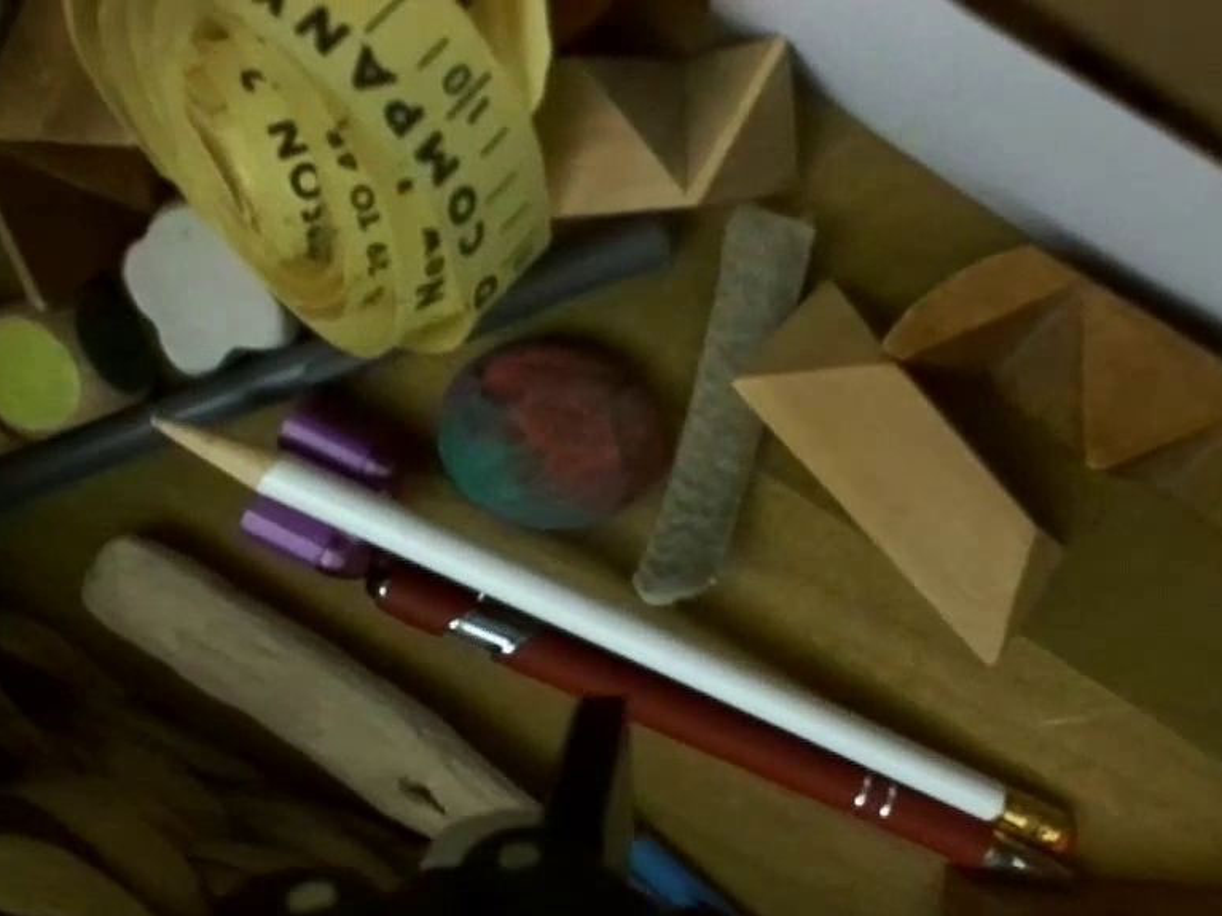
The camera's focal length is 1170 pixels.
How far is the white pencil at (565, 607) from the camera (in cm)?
20.7
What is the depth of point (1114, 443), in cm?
19.4
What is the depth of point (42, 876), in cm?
18.1
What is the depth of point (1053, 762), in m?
0.22
